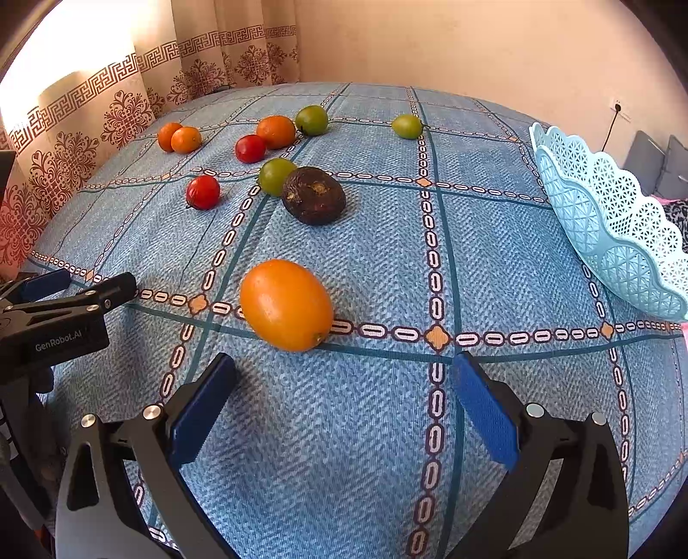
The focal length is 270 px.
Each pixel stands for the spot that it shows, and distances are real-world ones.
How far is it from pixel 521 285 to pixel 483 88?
3.755 ft

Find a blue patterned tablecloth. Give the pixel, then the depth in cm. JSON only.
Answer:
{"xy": [516, 241], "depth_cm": 15.4}

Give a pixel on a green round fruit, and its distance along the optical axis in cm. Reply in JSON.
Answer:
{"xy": [275, 175], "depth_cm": 16.7}

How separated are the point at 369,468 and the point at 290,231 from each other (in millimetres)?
138

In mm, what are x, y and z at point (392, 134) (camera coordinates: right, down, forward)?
(56, -161, 252)

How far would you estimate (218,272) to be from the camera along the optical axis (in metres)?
0.144

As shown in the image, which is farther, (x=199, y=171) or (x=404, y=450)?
(x=199, y=171)

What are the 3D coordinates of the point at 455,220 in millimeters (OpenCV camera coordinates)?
(79, -42, 167)

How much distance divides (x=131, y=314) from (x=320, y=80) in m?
1.221

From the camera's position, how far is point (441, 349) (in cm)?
11.6

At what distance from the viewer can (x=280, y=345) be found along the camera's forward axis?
105 millimetres

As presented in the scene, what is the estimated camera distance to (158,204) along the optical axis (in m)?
0.187

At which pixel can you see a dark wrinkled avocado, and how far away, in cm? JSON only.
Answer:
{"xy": [314, 196], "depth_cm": 15.4}

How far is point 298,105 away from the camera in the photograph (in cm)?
31.6

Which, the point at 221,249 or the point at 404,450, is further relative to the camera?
the point at 221,249

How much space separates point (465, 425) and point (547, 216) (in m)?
0.184

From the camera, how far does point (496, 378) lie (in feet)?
0.345

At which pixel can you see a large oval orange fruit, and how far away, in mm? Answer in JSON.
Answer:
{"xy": [286, 304], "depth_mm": 101}

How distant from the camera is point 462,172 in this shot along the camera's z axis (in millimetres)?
206

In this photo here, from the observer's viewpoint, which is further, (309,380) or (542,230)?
(542,230)

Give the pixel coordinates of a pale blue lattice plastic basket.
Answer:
(615, 215)

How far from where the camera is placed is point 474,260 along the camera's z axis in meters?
0.146
